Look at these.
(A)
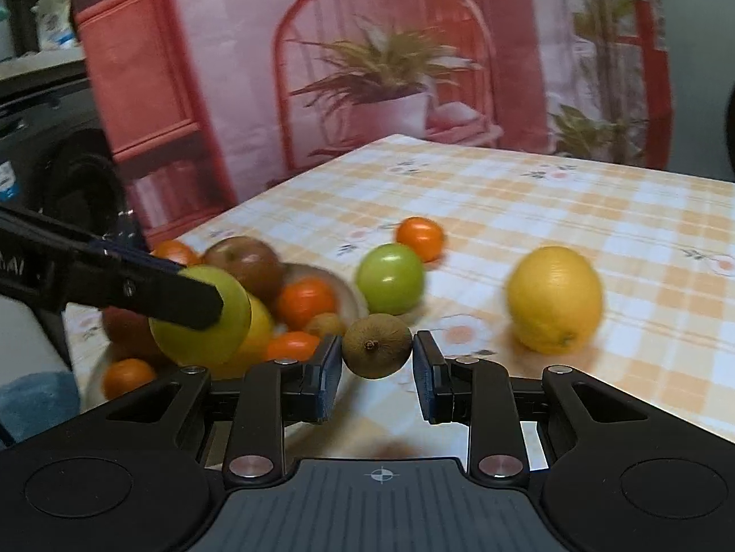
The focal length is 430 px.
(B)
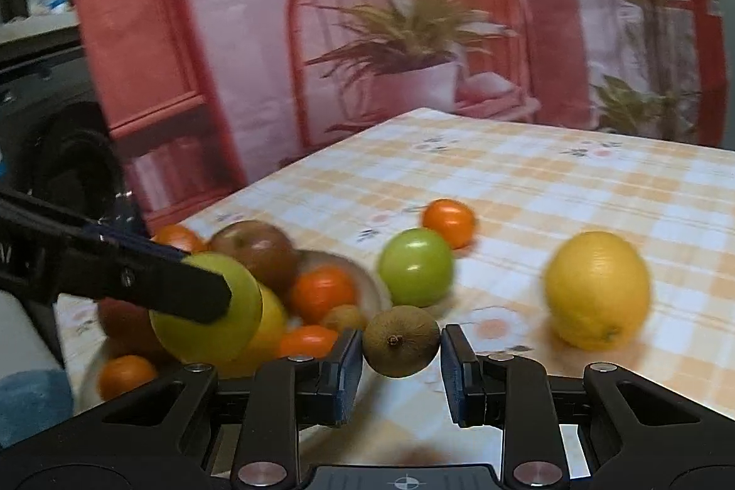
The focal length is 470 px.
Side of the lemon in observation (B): right.
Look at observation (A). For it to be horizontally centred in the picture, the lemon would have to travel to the left.
